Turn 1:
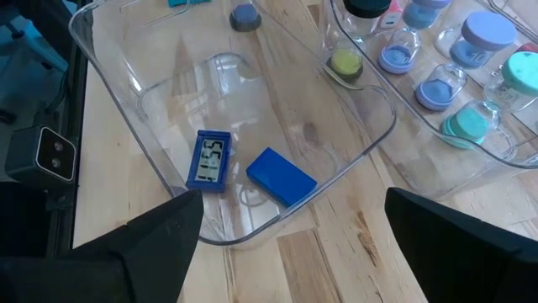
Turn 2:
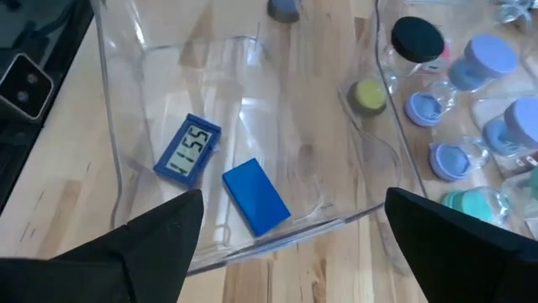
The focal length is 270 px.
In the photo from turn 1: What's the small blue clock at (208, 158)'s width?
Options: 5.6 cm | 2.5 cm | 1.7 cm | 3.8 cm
3.8 cm
